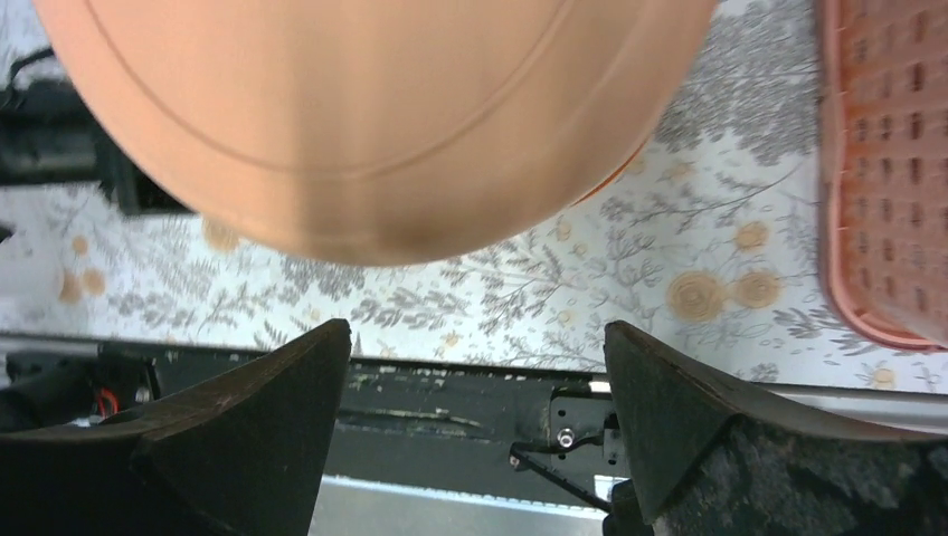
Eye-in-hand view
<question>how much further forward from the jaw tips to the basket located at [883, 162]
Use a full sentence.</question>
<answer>For the fingertips to be even with the basket located at [883, 162], the arm must advance 131 millimetres.</answer>
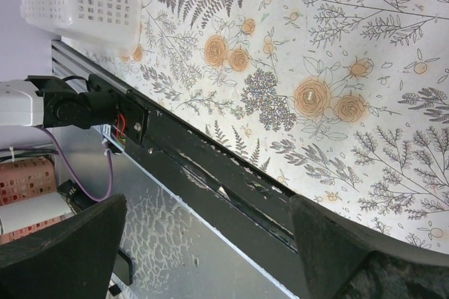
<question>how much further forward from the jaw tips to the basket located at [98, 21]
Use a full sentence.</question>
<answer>For the fingertips to be even with the basket located at [98, 21], the arm must advance 384 millimetres.</answer>
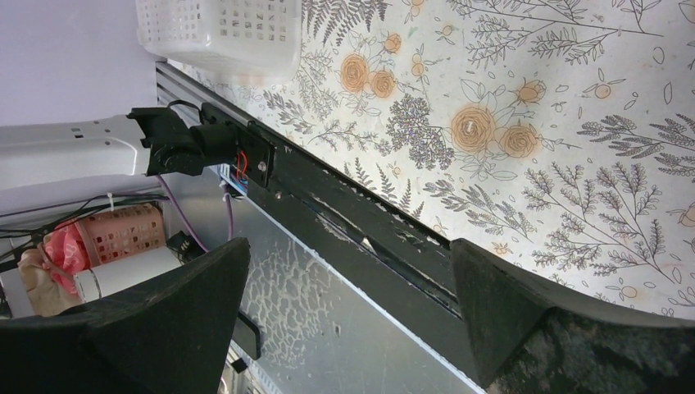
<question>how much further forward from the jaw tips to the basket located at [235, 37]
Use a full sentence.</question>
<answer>For the fingertips to be even with the basket located at [235, 37], the arm must advance 305 millimetres.</answer>
